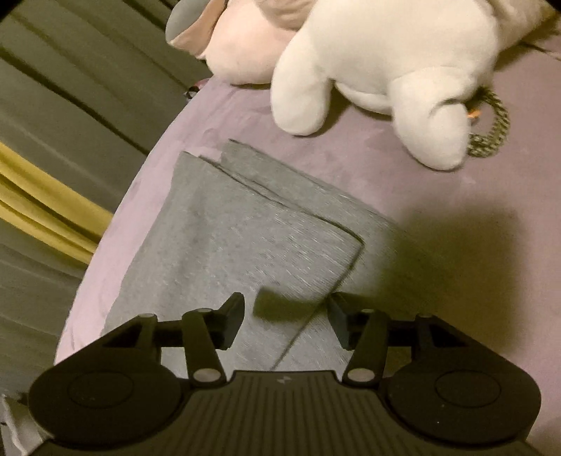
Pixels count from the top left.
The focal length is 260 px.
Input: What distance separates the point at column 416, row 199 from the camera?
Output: Approximately 0.170 metres.
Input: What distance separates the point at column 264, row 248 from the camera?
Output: Approximately 0.221 metres.
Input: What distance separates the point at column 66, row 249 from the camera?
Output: Approximately 0.896 metres.
